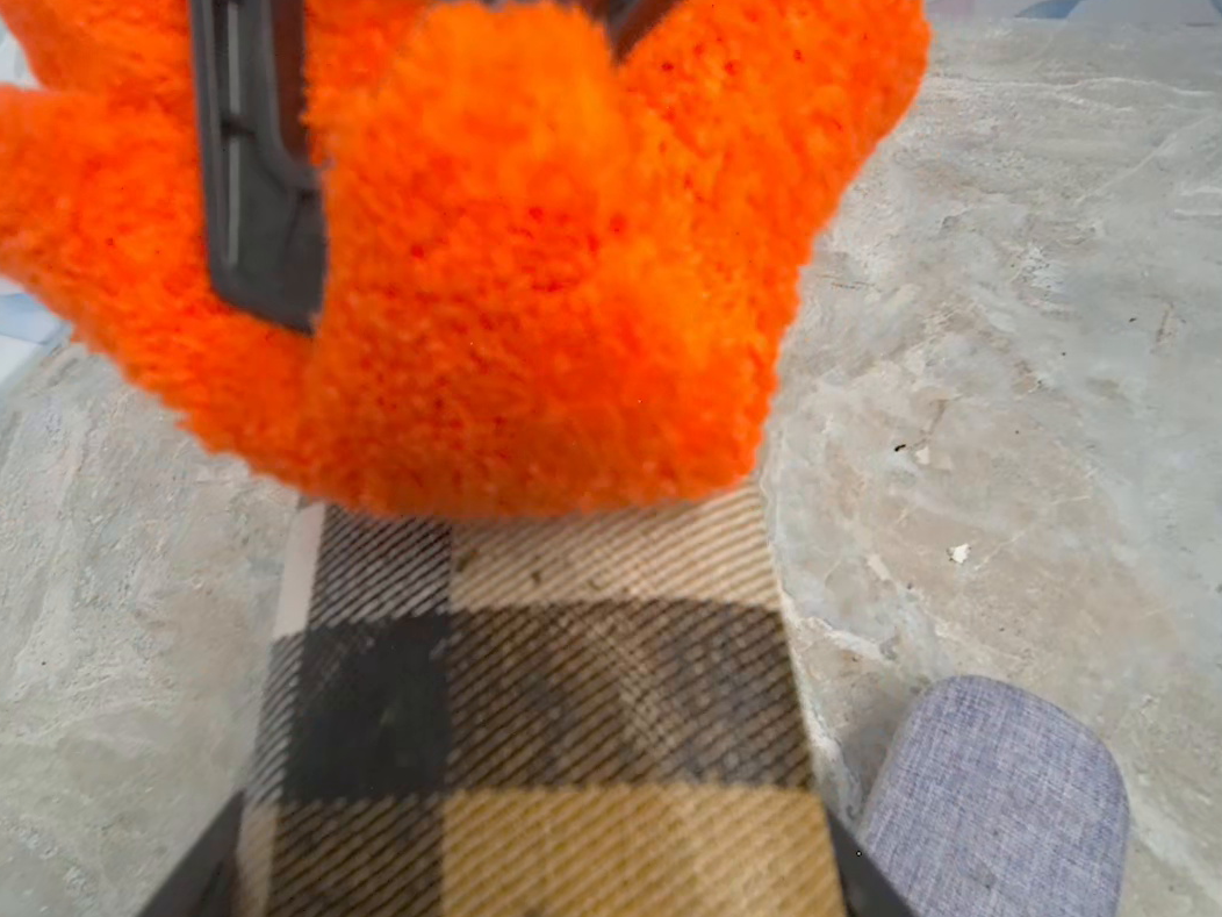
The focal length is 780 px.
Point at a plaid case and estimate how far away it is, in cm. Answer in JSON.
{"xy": [533, 852], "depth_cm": 6.9}
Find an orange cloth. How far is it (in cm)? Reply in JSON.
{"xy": [580, 213], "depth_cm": 6.2}
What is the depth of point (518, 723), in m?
0.074
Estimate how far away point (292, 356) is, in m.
0.078
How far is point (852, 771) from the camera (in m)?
0.258
